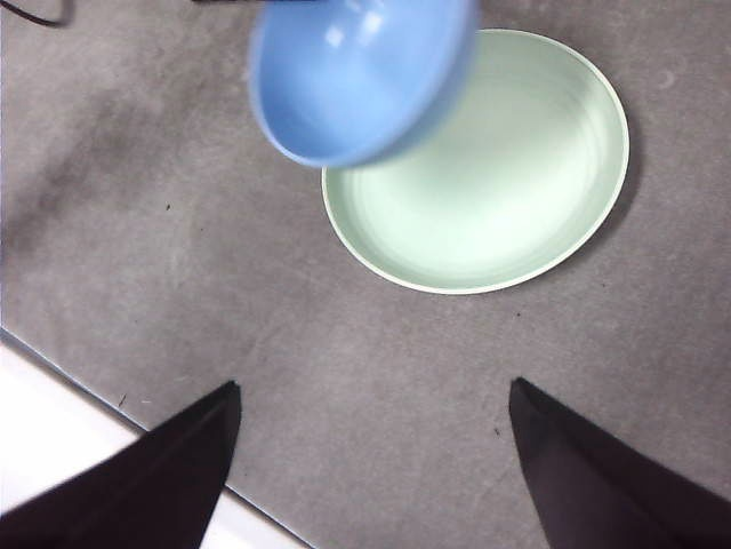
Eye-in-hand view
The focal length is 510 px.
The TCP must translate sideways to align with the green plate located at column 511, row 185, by 9cm right.
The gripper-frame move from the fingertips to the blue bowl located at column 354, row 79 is 1cm left, 7cm up and 24cm forward.
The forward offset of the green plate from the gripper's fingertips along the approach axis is 24cm.
